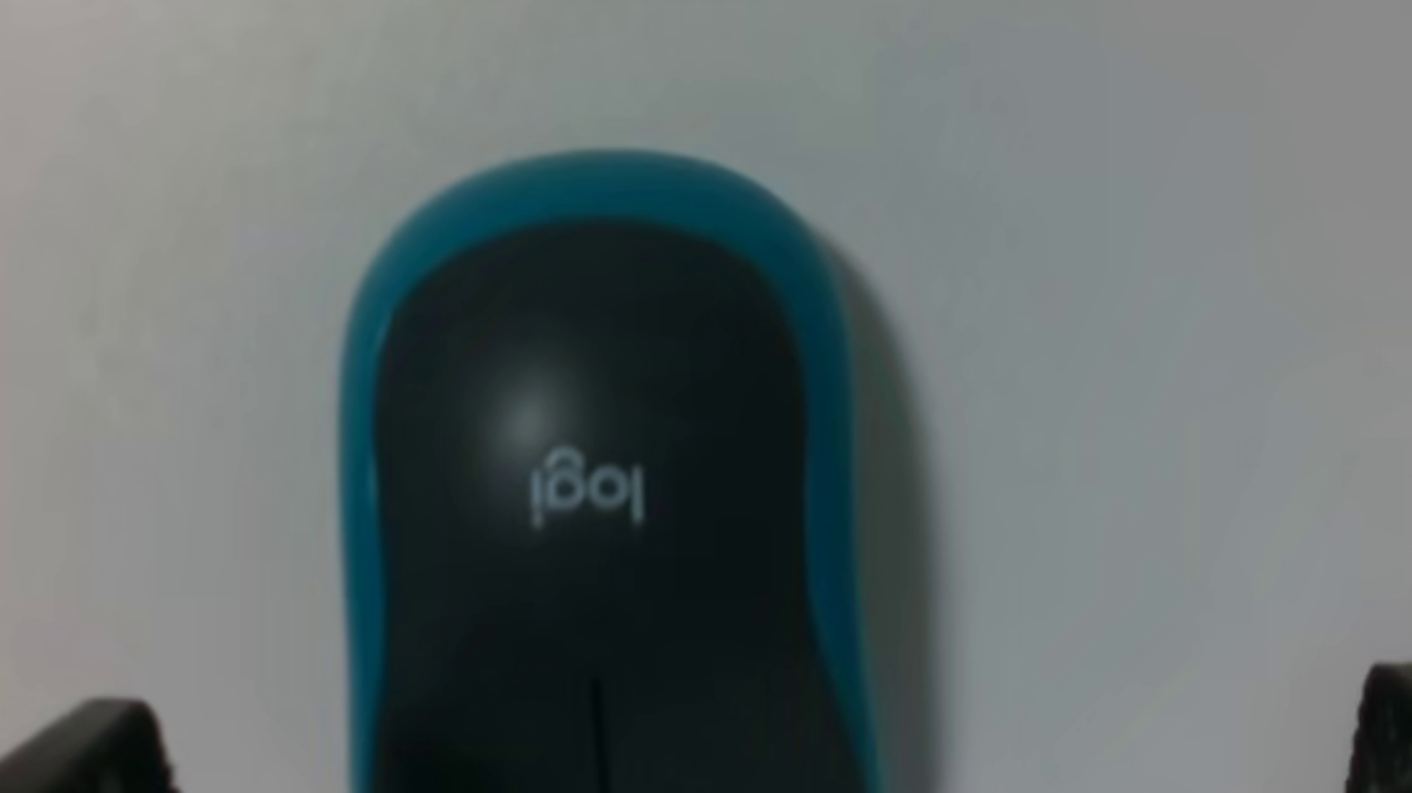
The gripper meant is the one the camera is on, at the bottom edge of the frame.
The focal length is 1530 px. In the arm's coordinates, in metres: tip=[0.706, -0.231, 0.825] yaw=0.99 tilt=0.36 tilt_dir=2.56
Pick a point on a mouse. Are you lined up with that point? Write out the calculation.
Mouse: pixel (610, 572)
Going straight down, the gripper lands at: (736, 703)
Error right in the picture ≈ -0.012 m
Error up in the picture ≈ 0.013 m
Picture right, in the arm's axes = (cos(yaw), sin(yaw)) = (cos(0.99), sin(0.99)) = (0.549, 0.836)
Picture up, in the arm's axes = (-sin(yaw), cos(yaw)) = (-0.836, 0.549)
Move = error right × picture right + error up × picture up = -0.012 × (0.549, 0.836) + 0.013 × (-0.836, 0.549) = (-0.017, -0.003) m
Goal = tip + move = (0.706, -0.231) + (-0.017, -0.003) = (0.689, -0.234) m
Length of the move = √((-0.017)² + (-0.003)²) = 0.017 m
Lined up (within 0.02 m)? 0.017 < 0.02, so yes
